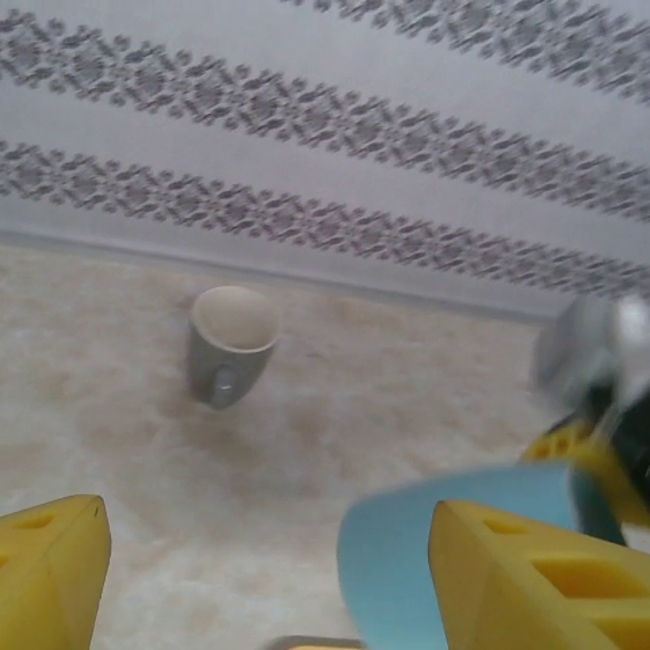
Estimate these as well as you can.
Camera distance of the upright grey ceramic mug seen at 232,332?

From the viewpoint of this photo, the upright grey ceramic mug seen at 232,332 is 49.5 centimetres away.

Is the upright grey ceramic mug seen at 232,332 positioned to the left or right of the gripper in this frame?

The upright grey ceramic mug seen at 232,332 lies to the gripper's left.

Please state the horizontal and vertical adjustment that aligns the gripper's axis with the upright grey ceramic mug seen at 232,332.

Aligning the claw with the upright grey ceramic mug seen at 232,332 in the tool frame takes 3.5 centimetres left and 14.8 centimetres down.

